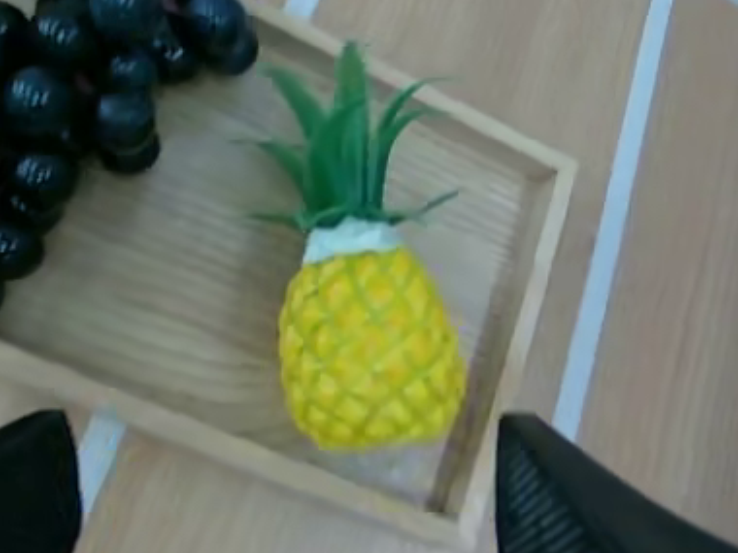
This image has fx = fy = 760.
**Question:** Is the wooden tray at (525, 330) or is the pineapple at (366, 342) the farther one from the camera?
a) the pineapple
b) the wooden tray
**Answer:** b)

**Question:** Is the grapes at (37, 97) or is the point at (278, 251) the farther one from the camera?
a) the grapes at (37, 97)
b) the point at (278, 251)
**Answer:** b)

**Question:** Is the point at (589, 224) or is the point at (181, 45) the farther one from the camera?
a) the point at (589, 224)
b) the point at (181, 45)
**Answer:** a)

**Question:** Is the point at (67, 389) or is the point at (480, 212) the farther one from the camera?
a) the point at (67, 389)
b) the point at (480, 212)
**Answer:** b)

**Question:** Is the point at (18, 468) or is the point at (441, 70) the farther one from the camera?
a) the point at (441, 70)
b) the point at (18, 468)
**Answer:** a)

